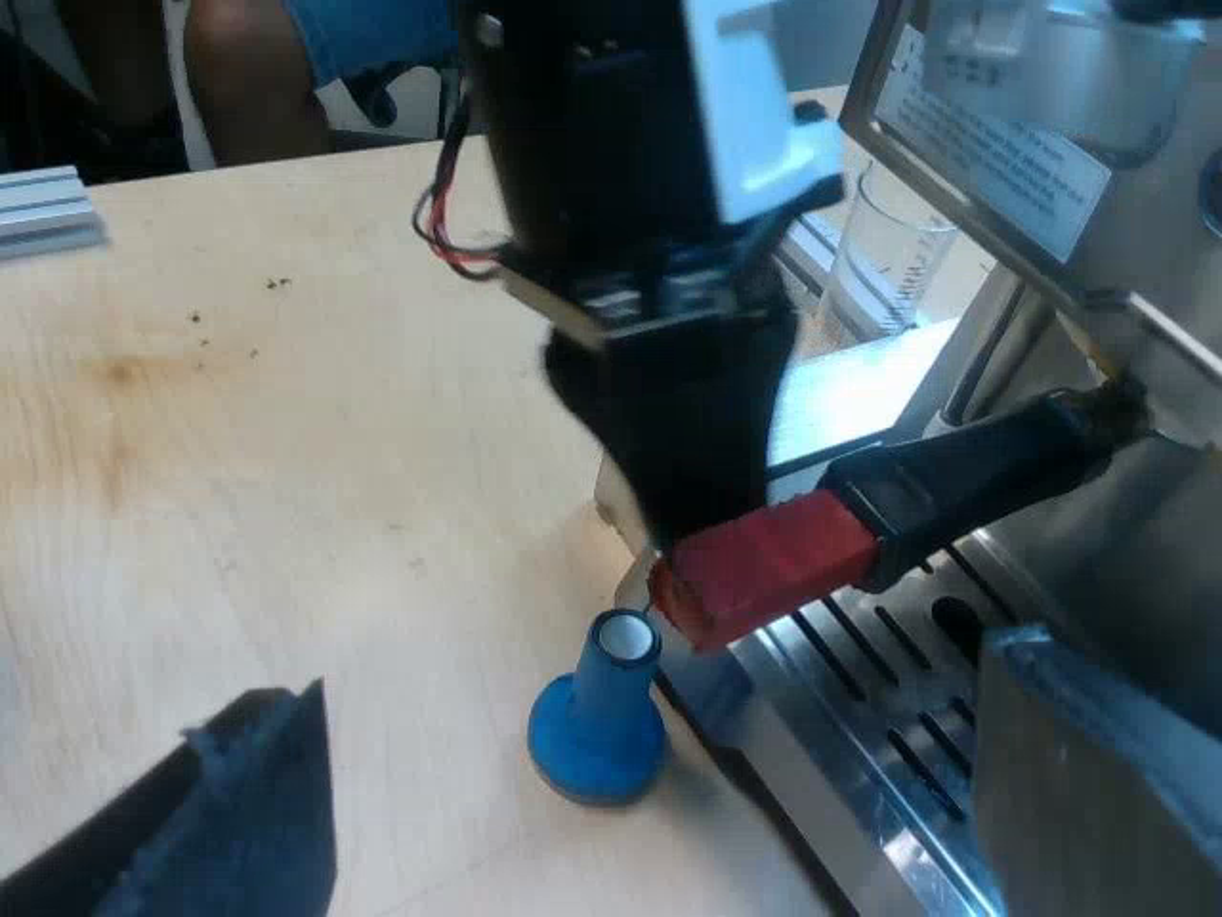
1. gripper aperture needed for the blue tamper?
Roughly 4.6 cm
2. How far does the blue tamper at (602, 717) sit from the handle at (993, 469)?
Roughly 17.6 cm
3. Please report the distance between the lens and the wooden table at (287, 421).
Roughly 51.8 cm
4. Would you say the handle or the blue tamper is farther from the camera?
The blue tamper
